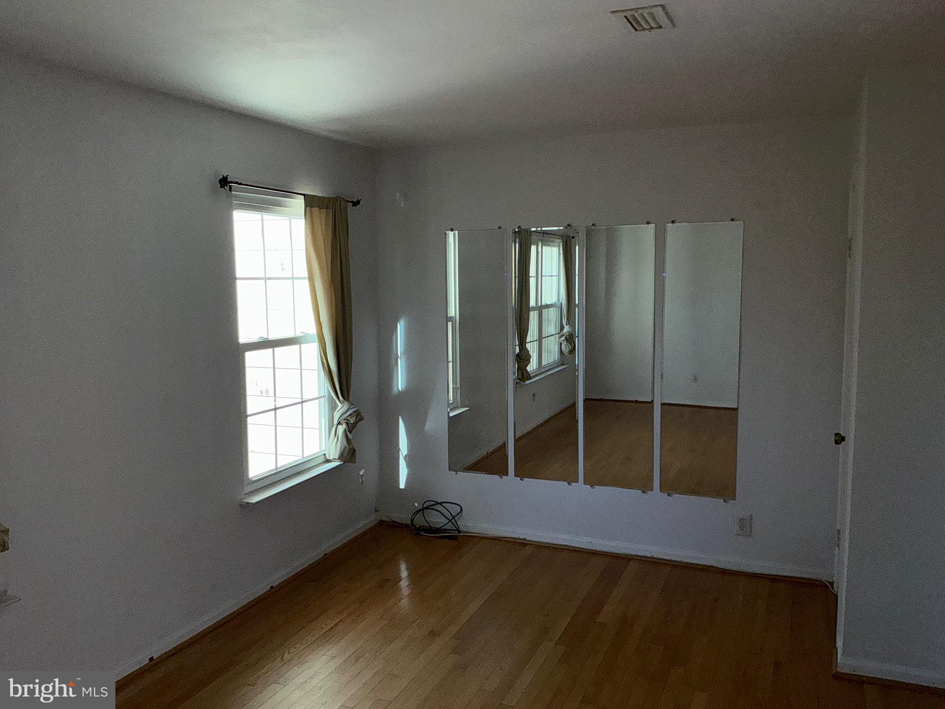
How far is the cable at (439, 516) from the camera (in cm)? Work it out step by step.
Endpoints: (410, 518), (459, 517)
Real span ~ 31.6 cm
Span in pixels = sqrt((459 - 410)**2 + (518 - 517)**2) = 49 px
Focal length ~ 760 px
Distance from the camera = focal length * real span / span in pixels = 760 * 31.6 / 49 = 490.1 cm
